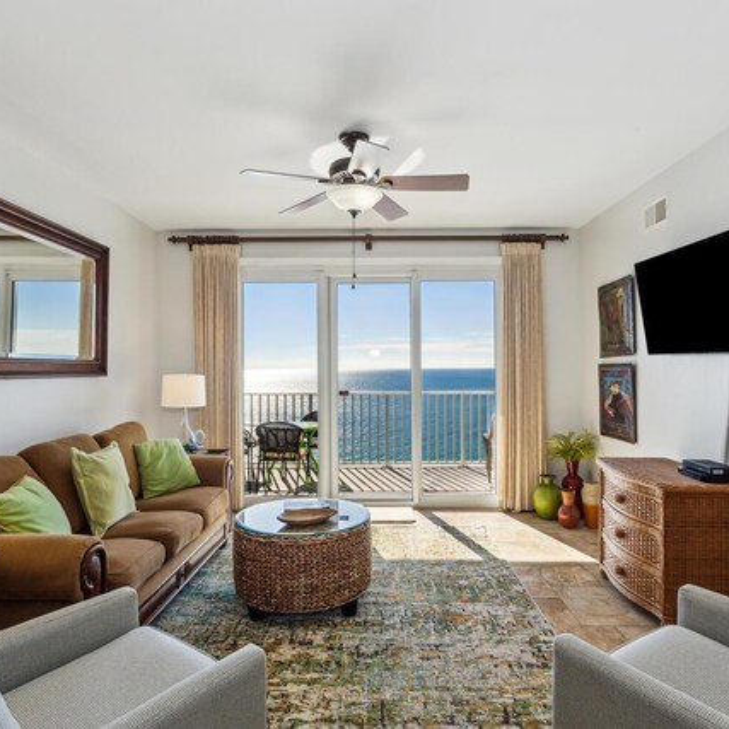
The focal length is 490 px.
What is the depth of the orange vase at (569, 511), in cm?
408.6
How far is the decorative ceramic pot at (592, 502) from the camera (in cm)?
401.2
